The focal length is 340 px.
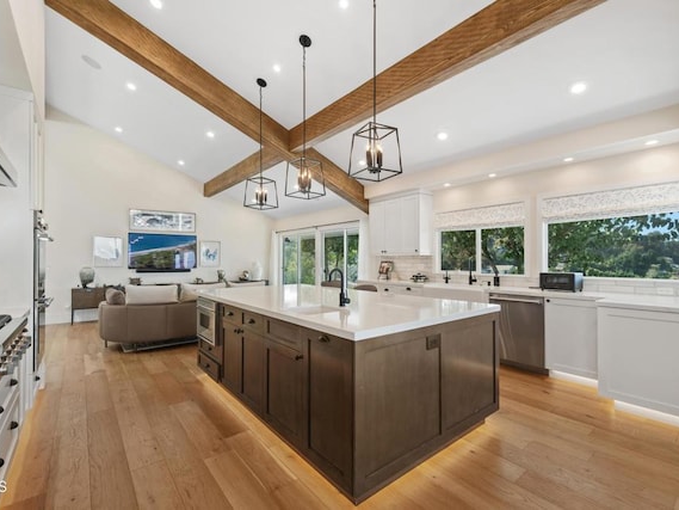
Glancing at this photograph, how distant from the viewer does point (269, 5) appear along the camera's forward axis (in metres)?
3.13

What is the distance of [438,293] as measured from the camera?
4.80 meters

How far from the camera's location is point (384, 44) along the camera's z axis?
126 inches

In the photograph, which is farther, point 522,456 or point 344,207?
point 344,207

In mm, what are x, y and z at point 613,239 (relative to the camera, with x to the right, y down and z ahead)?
(3077, -174, 3788)

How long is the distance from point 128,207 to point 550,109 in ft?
27.3

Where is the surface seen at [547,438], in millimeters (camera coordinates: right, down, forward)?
(1517, 1346, 2467)

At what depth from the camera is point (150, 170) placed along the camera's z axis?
8095mm

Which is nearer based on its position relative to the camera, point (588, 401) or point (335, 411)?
point (335, 411)

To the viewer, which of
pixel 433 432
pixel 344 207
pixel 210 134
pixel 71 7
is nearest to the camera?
pixel 433 432

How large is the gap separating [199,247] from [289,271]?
2.50 meters

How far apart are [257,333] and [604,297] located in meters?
3.29

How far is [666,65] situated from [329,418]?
372cm

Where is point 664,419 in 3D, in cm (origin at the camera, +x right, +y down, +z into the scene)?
(266, 135, 277)

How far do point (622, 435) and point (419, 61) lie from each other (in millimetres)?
3515

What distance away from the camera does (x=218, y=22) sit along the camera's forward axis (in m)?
3.53

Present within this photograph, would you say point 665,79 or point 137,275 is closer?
point 665,79

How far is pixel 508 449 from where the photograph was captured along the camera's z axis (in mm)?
2330

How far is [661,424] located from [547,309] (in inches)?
50.1

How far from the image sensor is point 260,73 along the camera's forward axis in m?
4.12

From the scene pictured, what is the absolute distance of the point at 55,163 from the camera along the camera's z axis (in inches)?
276

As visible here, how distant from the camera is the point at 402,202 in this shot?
5.69 m

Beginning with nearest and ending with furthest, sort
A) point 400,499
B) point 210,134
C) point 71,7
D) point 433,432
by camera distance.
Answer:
1. point 400,499
2. point 433,432
3. point 71,7
4. point 210,134
